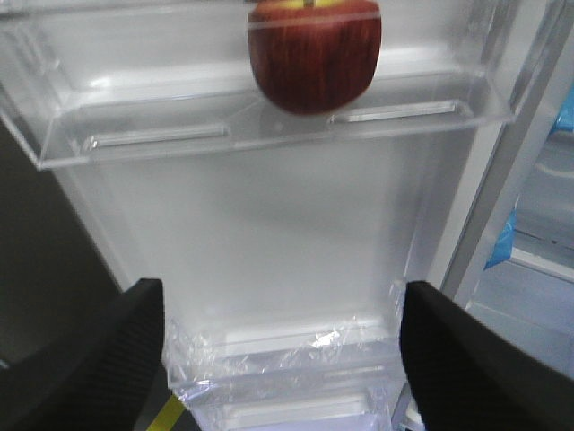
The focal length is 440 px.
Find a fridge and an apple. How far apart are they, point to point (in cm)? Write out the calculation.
Fridge: pixel (285, 226), depth: about 43.3 cm
Apple: pixel (314, 48), depth: about 22.6 cm
Offset in the image plane: about 10.2 cm
Depth offset = 43.3 - 22.6 = 20.7 cm
Straight-line distance = sqrt(offset in the image plane^2 + depth offset^2) = sqrt(10.2^2 + 20.7^2) = 23.1 cm
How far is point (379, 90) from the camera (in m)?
0.283
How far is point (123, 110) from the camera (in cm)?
26.6
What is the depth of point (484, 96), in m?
0.262
